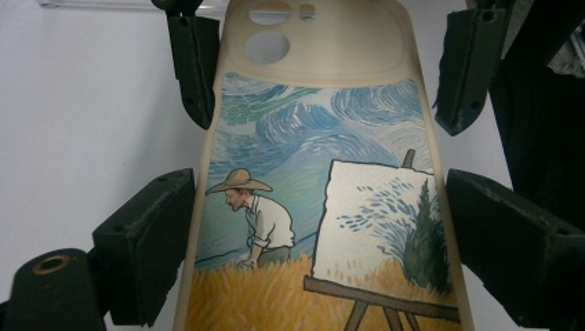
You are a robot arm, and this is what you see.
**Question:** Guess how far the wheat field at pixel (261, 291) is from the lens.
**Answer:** Seen from the camera, the wheat field at pixel (261, 291) lies at a depth of 7 centimeters.

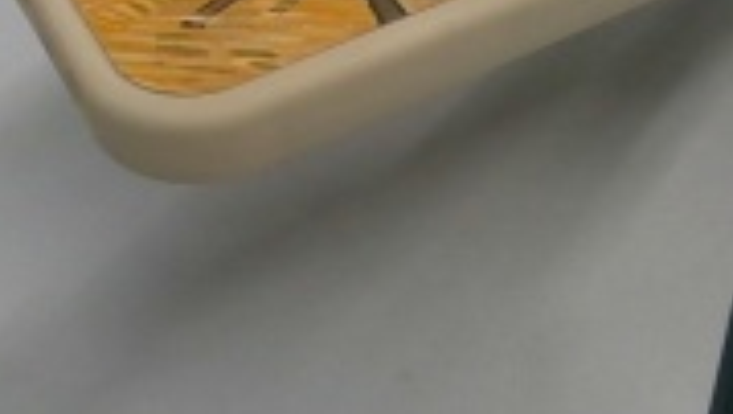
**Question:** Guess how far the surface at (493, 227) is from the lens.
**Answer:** Seen from the camera, the surface at (493, 227) lies at a depth of 19 centimeters.

